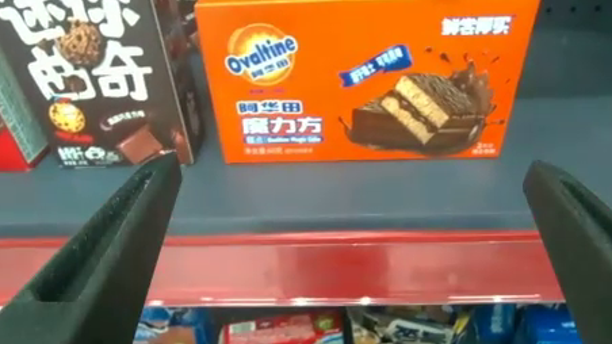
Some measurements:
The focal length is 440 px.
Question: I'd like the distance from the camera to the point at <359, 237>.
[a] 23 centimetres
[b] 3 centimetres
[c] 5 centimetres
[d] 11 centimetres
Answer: [a] 23 centimetres

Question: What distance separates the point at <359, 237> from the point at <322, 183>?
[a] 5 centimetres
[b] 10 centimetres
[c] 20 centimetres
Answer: [a] 5 centimetres

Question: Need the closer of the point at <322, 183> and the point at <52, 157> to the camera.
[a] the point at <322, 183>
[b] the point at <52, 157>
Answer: [a] the point at <322, 183>

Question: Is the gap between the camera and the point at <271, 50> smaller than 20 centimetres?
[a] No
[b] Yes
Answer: [a] No

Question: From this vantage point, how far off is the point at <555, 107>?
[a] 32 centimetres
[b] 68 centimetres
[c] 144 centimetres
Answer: [a] 32 centimetres

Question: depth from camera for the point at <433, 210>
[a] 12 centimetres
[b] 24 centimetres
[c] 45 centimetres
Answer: [b] 24 centimetres

